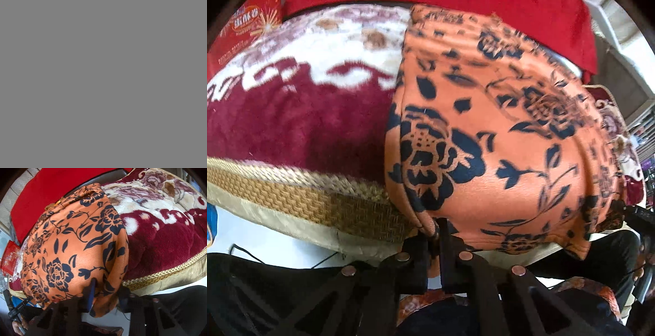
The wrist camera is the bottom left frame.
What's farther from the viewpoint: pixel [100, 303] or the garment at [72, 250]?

the garment at [72, 250]

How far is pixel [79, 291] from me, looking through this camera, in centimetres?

10.6 centimetres

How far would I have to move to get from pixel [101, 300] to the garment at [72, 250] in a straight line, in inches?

3.4 inches

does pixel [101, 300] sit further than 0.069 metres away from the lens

yes

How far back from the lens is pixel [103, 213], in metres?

0.125 metres

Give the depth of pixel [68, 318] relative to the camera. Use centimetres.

4.6 centimetres

